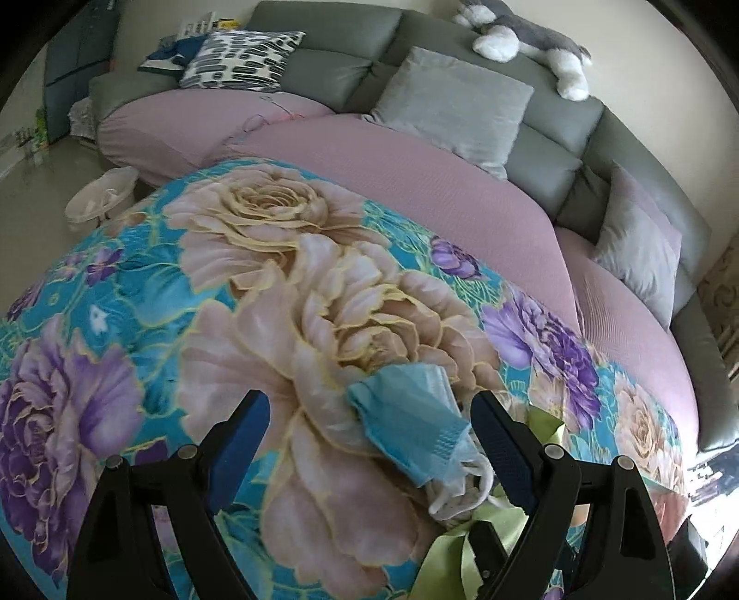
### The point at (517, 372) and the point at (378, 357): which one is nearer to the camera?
I'd say the point at (378, 357).

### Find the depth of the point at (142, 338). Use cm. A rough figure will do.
Roughly 15 cm from the viewpoint.

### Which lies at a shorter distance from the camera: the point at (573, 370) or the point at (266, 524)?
the point at (266, 524)

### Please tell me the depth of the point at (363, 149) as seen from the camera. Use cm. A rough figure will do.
Maybe 46 cm.

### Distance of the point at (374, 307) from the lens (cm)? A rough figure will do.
Looks like 23 cm.

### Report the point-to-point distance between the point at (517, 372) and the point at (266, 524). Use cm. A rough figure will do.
Approximately 24 cm.

